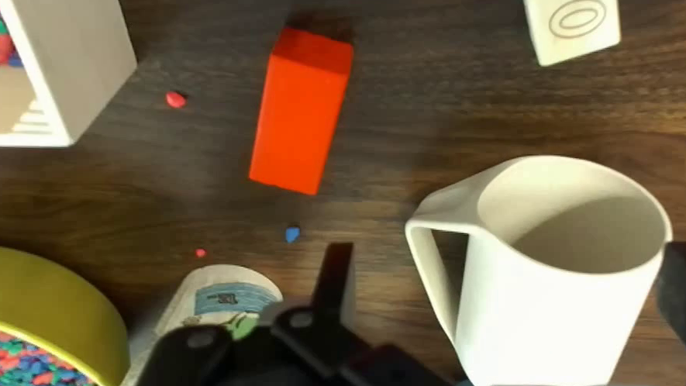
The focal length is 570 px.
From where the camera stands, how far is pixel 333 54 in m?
0.220

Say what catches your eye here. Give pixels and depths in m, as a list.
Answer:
- box (67, 13): 0.198 m
- mug (542, 300): 0.212 m

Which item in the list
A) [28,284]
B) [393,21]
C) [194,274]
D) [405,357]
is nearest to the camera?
[405,357]

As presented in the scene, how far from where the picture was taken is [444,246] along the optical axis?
0.298 metres

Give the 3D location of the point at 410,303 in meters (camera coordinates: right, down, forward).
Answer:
(0.039, 0.064, 0.328)

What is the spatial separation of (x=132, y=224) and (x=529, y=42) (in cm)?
21.3

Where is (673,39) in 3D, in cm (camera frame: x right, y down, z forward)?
(13.4, -6.3, 21.8)

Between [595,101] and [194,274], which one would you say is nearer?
[595,101]

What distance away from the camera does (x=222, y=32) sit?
23.5cm

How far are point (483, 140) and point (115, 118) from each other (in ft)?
0.540

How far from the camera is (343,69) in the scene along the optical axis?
21.3 centimetres

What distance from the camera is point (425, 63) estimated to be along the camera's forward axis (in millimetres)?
234

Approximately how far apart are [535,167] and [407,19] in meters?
0.088

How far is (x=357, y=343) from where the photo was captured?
103 millimetres

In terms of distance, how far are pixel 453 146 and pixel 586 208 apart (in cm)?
6.6

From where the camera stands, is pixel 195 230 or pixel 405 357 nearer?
pixel 405 357

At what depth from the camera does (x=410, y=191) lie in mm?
276

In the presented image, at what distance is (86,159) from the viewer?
0.280 meters
